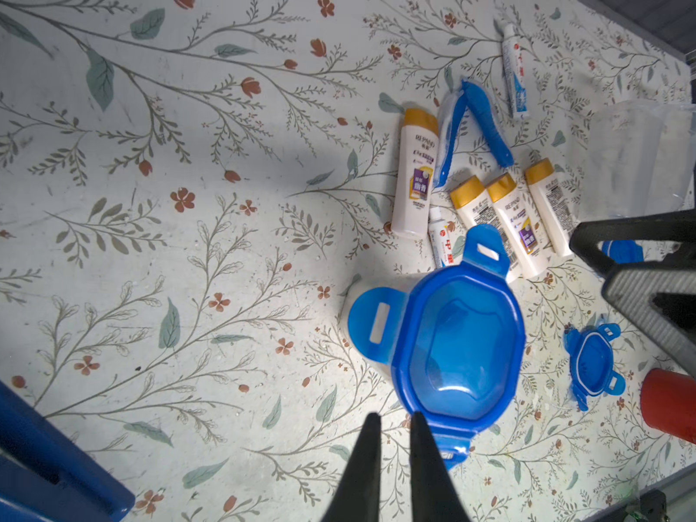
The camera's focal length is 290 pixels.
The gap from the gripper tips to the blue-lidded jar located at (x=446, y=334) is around 5.9 cm.
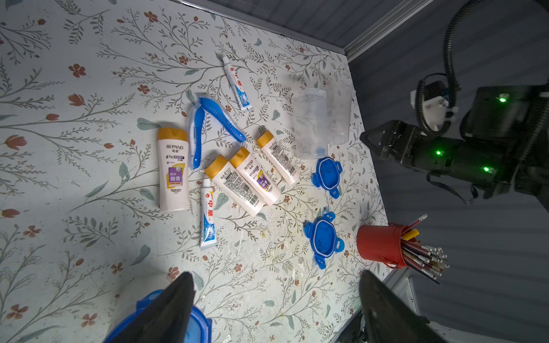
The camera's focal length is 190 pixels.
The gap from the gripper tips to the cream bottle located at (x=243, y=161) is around 27.0 cm.
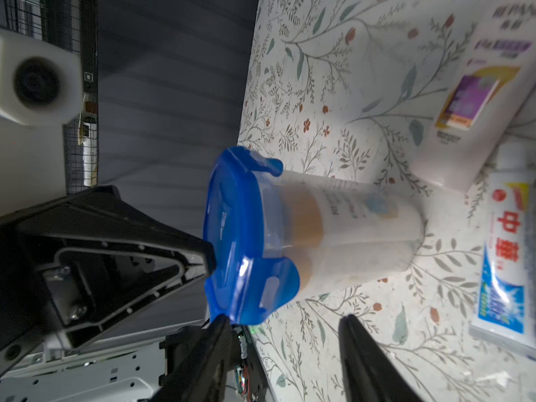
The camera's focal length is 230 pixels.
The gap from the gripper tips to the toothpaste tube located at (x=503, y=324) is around 12.4 cm.
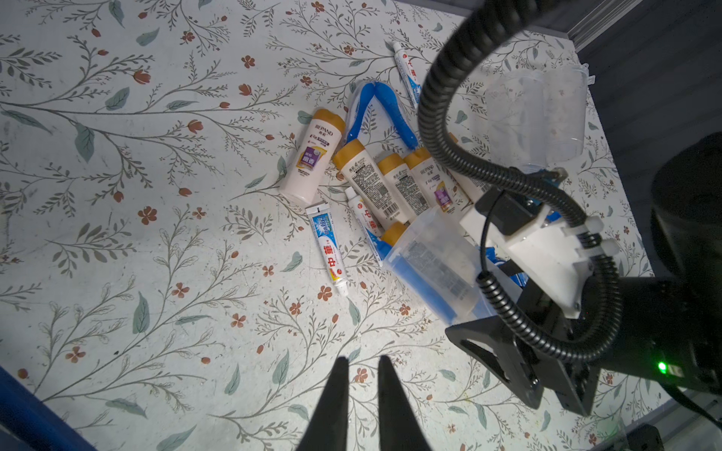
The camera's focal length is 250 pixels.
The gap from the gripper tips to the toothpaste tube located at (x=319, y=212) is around 22.0 cm.
